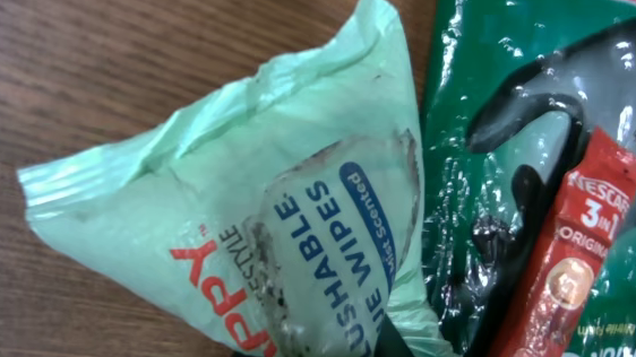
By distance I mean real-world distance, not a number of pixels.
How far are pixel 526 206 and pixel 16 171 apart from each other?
140mm

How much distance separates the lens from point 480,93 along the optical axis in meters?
0.111

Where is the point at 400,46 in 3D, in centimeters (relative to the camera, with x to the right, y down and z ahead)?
(2.2, -3.6, 10.0)

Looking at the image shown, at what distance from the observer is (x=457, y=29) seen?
4.30 inches

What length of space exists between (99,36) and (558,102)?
13.3cm

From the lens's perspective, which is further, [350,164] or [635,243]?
[635,243]

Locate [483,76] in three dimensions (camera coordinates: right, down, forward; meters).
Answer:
(0.051, -0.031, 0.111)

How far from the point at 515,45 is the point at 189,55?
0.096 metres

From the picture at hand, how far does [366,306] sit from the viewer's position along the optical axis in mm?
72

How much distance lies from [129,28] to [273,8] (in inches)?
1.43

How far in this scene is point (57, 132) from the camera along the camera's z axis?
0.282 ft

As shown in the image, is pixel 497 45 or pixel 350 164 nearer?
pixel 350 164

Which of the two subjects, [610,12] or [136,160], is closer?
[136,160]

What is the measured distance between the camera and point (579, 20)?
115 millimetres

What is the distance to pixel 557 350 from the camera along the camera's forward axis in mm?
117

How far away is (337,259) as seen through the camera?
7.2 cm

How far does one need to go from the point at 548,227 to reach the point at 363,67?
0.264ft

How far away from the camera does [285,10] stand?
101 mm

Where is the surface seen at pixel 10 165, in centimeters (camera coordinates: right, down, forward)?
(-7.0, -0.3, 8.4)

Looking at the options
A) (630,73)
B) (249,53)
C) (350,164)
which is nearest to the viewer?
(350,164)

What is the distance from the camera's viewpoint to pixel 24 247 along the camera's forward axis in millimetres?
86

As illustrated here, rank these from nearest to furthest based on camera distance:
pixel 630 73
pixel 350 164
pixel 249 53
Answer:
pixel 350 164 → pixel 249 53 → pixel 630 73

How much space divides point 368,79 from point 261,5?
35 millimetres
